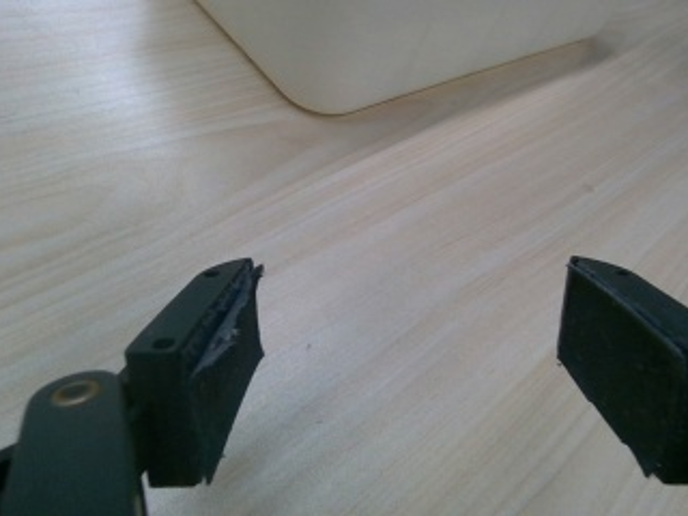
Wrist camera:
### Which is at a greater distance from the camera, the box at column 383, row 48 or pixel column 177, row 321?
That would be the box at column 383, row 48.

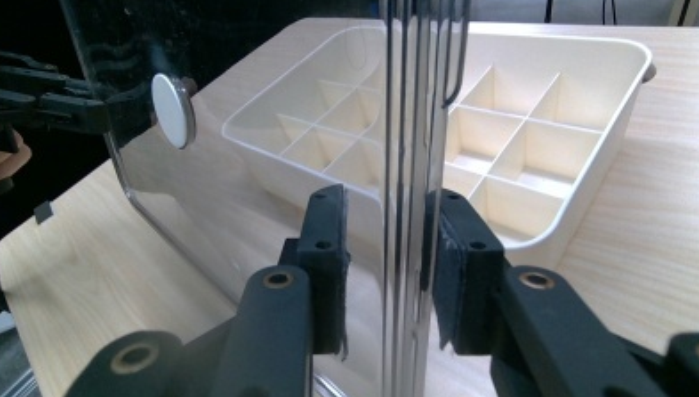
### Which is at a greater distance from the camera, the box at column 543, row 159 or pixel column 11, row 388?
That would be pixel column 11, row 388.

